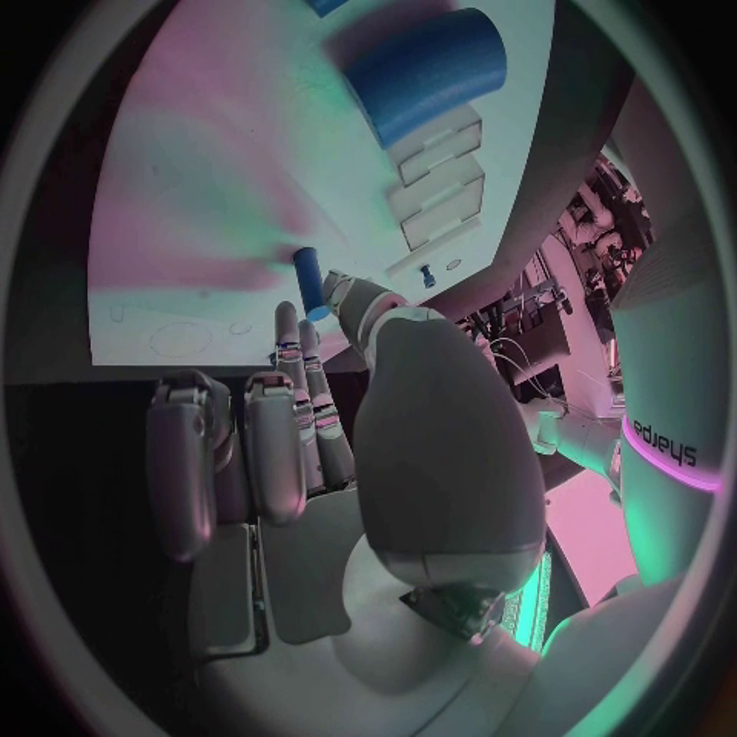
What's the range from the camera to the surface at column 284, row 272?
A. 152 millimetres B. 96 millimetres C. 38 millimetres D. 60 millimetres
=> A
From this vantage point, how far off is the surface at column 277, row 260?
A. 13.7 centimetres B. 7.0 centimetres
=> A
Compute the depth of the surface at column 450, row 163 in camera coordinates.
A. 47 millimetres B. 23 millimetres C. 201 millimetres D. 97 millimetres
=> D
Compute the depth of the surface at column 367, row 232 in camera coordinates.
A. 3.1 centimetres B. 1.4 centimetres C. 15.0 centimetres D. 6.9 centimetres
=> C
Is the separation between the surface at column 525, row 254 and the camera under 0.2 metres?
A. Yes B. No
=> B
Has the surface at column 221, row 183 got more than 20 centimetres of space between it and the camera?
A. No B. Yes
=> A
